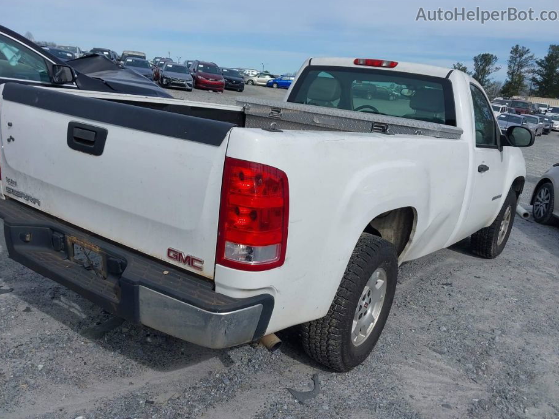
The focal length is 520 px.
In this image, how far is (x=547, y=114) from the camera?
4569cm

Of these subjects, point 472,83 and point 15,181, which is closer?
point 15,181

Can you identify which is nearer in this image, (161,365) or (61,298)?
(161,365)

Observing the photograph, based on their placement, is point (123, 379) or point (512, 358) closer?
point (123, 379)

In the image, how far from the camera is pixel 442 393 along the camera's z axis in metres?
3.05

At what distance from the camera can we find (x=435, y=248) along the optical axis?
13.3 ft

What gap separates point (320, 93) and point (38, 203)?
2.85 metres

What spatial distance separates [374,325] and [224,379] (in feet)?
3.20

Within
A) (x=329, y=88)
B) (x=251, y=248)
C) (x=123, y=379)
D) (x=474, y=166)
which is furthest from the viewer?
(x=329, y=88)

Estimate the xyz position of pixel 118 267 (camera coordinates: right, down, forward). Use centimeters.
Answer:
(-78, 28, 251)

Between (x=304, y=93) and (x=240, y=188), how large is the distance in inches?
122

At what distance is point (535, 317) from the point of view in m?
4.28

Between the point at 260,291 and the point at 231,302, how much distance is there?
0.15m

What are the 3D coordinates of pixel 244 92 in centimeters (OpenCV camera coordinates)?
(-251, -847, 3733)

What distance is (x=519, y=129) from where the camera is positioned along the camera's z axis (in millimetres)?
4793

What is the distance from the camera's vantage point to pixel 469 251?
19.5 feet

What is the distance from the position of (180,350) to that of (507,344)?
2.34 metres

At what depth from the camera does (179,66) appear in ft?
92.2

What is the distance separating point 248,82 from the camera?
51.1 m

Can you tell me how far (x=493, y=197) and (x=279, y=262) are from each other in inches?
126

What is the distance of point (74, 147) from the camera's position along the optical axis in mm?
2694

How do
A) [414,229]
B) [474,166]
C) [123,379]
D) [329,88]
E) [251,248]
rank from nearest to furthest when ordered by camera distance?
[251,248]
[123,379]
[414,229]
[474,166]
[329,88]

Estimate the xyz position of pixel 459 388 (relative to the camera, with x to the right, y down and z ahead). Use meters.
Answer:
(1.09, 1.09, 3.12)
